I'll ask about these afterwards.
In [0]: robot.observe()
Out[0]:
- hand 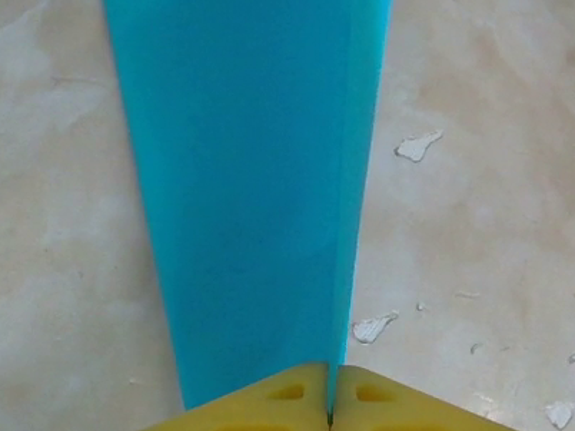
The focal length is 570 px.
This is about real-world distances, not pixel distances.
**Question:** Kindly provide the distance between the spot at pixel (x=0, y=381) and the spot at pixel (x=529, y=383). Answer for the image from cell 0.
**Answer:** 12 centimeters

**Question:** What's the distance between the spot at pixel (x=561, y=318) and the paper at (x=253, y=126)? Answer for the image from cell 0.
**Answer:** 10 centimeters

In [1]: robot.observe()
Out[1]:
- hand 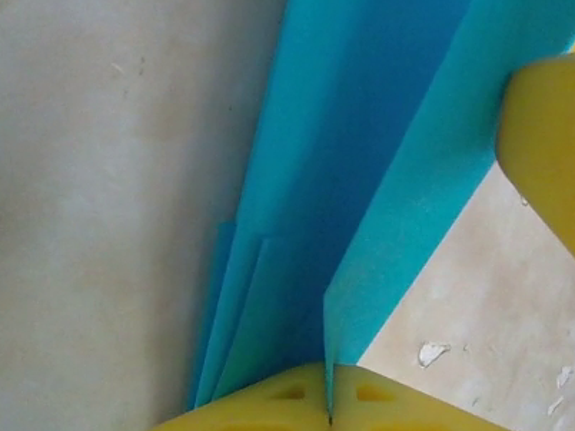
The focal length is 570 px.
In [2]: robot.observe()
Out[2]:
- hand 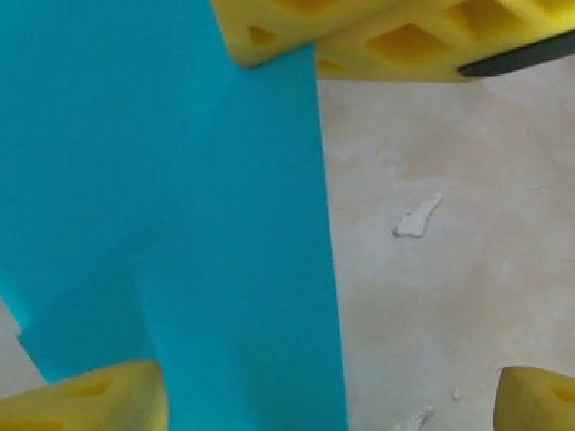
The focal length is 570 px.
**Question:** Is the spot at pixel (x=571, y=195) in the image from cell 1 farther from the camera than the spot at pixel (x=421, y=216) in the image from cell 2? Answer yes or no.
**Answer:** no

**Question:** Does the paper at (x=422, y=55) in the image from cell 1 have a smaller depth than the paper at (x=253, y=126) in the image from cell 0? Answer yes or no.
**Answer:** yes

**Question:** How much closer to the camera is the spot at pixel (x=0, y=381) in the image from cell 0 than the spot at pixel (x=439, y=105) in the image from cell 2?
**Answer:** 5 centimeters

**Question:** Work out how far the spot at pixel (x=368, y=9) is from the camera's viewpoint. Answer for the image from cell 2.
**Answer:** 7 centimeters

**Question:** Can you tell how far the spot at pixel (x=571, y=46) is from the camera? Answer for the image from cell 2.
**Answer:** 7 centimeters

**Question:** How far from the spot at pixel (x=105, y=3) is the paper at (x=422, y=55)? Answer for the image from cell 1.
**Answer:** 4 centimeters

